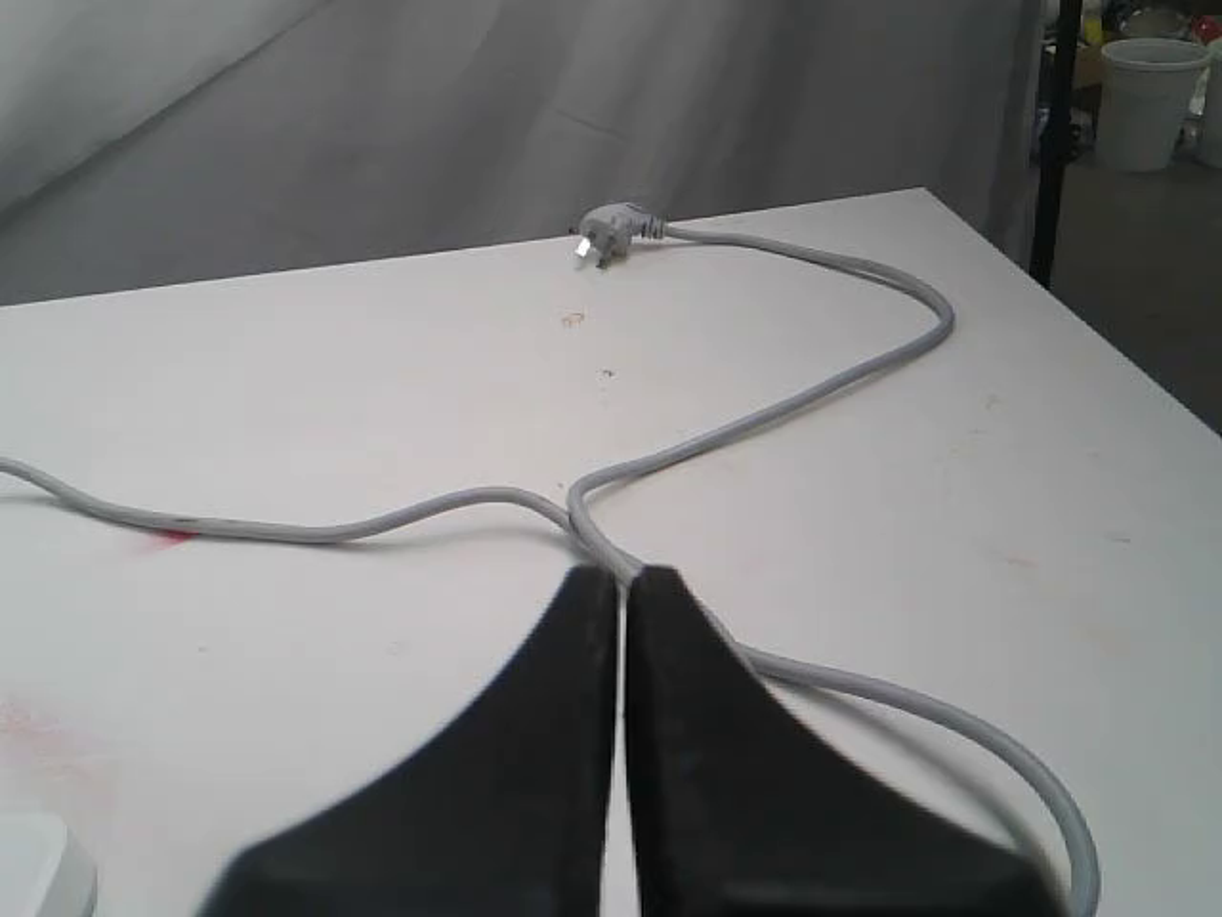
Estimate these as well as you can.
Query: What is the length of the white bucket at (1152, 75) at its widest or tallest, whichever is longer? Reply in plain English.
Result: It measures roughly 1.2 ft.
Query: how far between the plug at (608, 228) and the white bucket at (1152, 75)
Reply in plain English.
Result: The distance is about 8.3 ft.
